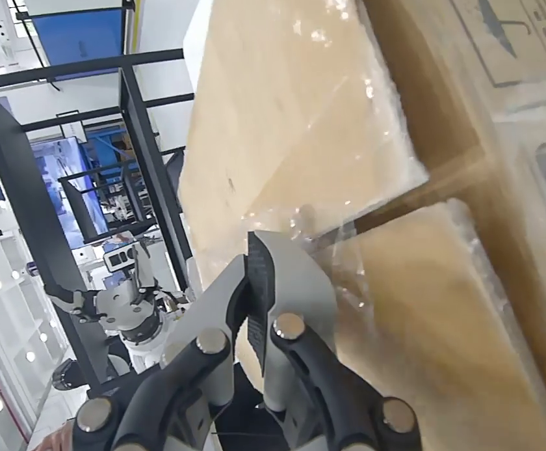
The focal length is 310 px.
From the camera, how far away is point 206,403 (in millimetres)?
79

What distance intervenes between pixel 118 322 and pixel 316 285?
1.371 feet

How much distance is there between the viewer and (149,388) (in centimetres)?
6.9

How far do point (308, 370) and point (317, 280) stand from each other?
0.03 m

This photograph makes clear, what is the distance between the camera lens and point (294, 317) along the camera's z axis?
8.3 cm

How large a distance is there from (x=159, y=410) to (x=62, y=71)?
78.3 centimetres

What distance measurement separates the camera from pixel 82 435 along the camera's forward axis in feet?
0.20

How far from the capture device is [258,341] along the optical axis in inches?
4.24

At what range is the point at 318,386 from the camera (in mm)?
70

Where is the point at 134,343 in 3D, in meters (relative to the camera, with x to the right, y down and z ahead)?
(-0.214, 0.186, 0.463)

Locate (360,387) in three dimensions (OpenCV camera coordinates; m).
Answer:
(0.021, 0.039, 0.072)

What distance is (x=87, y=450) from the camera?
5.9cm

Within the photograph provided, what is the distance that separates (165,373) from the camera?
0.241ft

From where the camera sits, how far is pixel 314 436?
70 mm

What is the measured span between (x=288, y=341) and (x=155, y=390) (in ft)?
0.11

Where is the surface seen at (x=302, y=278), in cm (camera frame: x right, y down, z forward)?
(0.9, 1.8, 9.7)
